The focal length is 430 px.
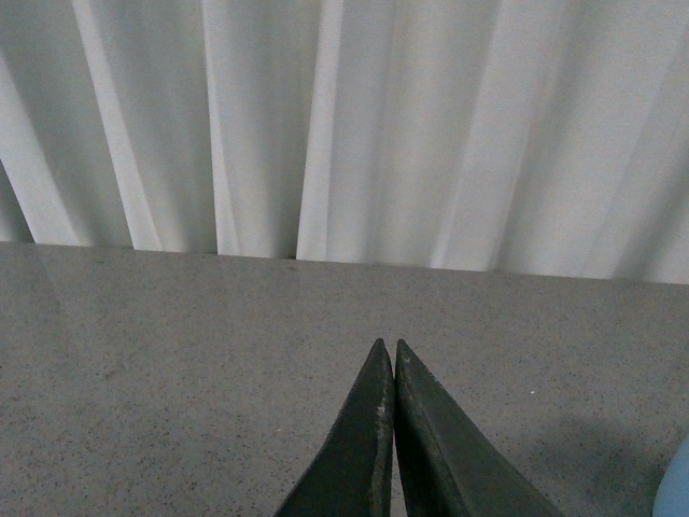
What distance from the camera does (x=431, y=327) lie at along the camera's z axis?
0.527m

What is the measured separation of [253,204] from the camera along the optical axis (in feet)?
1.990

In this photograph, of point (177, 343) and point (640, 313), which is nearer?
point (177, 343)

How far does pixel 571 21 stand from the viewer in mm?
465

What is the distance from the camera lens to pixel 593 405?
42.5 cm

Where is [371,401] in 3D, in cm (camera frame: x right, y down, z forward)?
(0.5, 2.4, 7.7)

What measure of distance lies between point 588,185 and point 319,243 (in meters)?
0.371

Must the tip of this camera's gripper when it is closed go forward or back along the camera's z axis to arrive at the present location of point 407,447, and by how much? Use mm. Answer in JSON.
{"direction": "back", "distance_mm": 22}

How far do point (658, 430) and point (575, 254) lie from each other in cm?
27.4

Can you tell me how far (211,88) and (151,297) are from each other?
0.278 m

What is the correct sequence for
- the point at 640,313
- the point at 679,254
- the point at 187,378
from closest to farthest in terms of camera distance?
1. the point at 187,378
2. the point at 640,313
3. the point at 679,254

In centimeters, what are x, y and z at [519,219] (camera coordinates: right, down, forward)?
(25.0, -6.5, 61.3)

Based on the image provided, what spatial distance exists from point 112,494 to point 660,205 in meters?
0.714

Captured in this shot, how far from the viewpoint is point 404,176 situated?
589 mm

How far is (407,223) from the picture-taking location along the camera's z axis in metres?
0.629

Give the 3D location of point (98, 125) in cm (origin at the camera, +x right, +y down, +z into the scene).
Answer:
(-33.0, -18.7, 57.2)

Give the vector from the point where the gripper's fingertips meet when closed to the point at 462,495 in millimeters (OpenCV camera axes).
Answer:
(7, 10, -44)

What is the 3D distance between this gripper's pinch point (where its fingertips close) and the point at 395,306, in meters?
0.467

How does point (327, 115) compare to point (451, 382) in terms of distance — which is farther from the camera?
point (327, 115)

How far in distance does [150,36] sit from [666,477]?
669 millimetres

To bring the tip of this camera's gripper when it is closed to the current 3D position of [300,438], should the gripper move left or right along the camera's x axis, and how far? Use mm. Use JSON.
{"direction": "left", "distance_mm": 48}

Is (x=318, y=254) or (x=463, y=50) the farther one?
(x=318, y=254)

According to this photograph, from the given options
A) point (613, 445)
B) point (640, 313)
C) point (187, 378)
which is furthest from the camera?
point (640, 313)

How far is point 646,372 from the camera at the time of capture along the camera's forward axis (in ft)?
1.533

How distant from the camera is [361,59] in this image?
491mm

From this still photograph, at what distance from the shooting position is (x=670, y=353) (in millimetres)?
494

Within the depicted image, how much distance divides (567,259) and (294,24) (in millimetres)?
488
